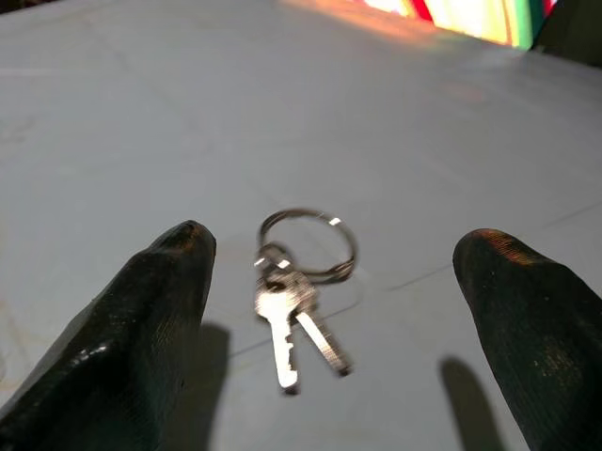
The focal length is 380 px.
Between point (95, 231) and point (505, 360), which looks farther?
point (95, 231)

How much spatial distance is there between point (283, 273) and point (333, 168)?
8.0cm

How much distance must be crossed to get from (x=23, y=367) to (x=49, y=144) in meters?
0.117

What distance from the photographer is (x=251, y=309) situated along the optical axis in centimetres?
12.9

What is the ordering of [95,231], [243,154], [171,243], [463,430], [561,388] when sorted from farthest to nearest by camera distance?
[243,154]
[95,231]
[463,430]
[171,243]
[561,388]

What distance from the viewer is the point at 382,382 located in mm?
116

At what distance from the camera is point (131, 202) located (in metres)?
0.158

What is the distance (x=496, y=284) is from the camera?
0.080m

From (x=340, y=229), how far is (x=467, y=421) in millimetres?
84

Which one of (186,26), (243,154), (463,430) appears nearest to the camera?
(463,430)

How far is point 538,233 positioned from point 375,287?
4.08 inches

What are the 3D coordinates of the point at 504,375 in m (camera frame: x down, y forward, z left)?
(0.032, 0.080, -0.043)

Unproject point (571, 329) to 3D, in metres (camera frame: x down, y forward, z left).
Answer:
(0.019, 0.065, -0.046)

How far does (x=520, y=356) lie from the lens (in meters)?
0.071

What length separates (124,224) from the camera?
5.83 inches

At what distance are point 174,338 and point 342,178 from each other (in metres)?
0.141

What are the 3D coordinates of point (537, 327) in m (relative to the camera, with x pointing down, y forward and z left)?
(0.020, 0.070, -0.044)

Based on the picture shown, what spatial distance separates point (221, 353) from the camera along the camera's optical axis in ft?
0.382

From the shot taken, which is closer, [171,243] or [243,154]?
[171,243]

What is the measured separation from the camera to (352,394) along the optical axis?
4.42 inches

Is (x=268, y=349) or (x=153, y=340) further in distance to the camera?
(x=268, y=349)

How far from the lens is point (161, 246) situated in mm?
81
